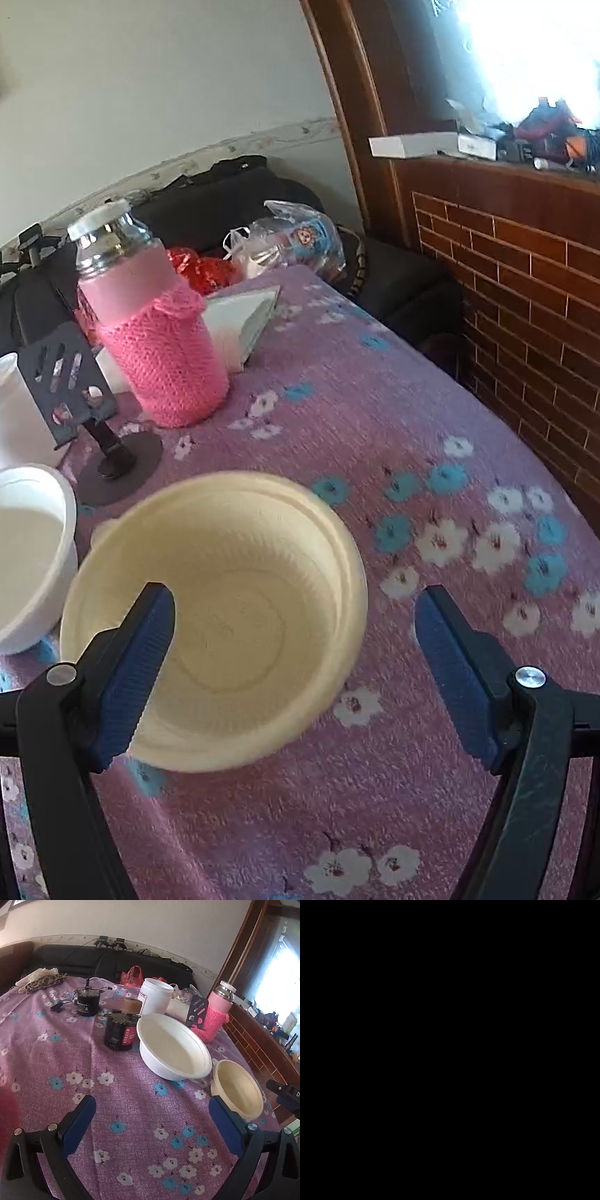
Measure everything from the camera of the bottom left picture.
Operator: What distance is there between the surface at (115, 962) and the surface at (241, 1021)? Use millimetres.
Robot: about 1218 millimetres
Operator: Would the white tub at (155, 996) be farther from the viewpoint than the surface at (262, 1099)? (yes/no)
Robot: yes
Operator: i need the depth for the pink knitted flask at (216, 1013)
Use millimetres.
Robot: about 342 millimetres
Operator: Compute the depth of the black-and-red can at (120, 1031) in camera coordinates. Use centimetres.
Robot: about 23.7 centimetres
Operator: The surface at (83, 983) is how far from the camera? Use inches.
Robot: about 18.2 inches
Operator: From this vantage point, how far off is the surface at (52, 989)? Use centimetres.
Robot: about 37.2 centimetres
